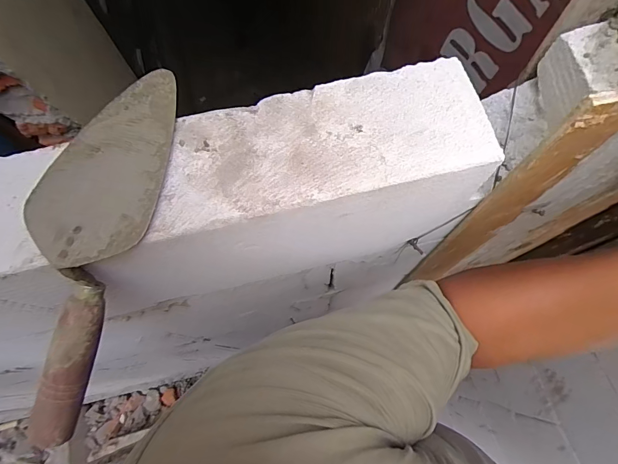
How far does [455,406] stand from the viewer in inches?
54.25

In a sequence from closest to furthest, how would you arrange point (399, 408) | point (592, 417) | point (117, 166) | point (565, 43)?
point (399, 408) < point (117, 166) < point (565, 43) < point (592, 417)

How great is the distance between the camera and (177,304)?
18.04 inches

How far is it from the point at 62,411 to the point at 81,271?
4.44 inches

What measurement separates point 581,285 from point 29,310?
0.486 m

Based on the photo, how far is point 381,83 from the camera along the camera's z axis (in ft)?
0.964

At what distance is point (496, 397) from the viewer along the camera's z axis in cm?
97.3

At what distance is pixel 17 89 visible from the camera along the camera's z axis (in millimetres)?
775

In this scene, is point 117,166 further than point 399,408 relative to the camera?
Yes

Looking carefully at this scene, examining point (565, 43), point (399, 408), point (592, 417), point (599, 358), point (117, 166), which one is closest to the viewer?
point (399, 408)

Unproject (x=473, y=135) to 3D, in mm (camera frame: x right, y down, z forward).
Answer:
(123, -72, 275)

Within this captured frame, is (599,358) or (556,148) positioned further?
(599,358)

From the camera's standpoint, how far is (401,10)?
1.097 m

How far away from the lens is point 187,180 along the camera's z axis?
0.272m

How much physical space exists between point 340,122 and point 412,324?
17.1 cm

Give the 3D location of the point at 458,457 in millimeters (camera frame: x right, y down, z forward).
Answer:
(108, 164, 266)

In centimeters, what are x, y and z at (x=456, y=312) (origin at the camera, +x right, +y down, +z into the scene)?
(13.4, 7.3, 33.4)

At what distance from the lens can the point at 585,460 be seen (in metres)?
0.709

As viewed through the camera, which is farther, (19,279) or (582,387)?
(582,387)

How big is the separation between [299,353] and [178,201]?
13.7 cm

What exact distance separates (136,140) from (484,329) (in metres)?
0.333

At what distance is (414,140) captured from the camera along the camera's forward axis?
27.6 cm

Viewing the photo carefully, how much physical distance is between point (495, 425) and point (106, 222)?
1.179 meters
